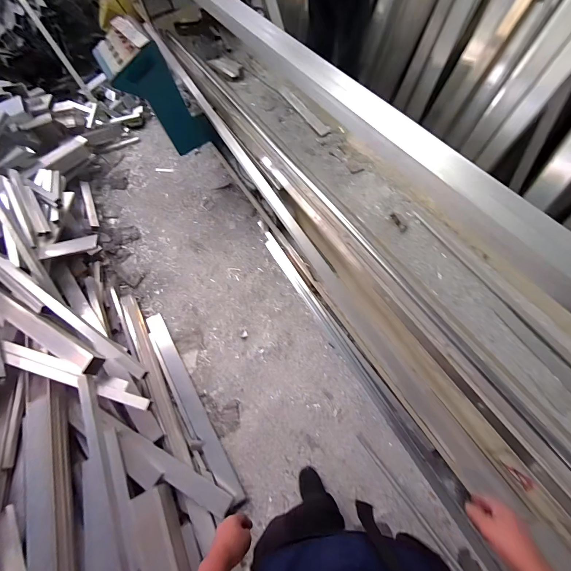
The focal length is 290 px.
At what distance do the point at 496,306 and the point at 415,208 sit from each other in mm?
482

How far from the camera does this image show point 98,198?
2.104 metres

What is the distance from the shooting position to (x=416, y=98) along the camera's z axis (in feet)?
5.595

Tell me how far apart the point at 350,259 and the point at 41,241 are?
1.689 meters

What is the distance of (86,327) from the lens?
4.878 ft

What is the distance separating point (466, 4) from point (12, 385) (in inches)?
106.70

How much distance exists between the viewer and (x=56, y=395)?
1.265m

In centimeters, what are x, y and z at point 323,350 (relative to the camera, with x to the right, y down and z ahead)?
(19.7, 33.5, 149.2)

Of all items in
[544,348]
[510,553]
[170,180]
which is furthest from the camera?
[170,180]

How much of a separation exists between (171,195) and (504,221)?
2.042m

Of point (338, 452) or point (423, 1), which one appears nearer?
point (338, 452)

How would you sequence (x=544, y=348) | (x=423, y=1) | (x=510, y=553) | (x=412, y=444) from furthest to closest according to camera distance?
(x=423, y=1) > (x=412, y=444) > (x=544, y=348) > (x=510, y=553)

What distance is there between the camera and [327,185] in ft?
4.209

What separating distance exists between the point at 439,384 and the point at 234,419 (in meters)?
0.910

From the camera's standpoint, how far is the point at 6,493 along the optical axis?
109.8 cm

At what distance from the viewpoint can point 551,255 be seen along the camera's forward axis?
0.514 metres

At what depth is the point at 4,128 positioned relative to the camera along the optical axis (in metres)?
1.886

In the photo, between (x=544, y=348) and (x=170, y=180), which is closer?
(x=544, y=348)

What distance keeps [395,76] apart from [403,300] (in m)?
1.517

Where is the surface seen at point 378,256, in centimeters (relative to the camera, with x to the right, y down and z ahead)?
(32.7, -10.2, 102.6)

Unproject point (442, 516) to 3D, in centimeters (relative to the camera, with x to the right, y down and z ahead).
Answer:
(61.9, 91.5, 115.3)

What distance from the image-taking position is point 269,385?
144.8 centimetres

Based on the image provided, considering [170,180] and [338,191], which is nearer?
[338,191]
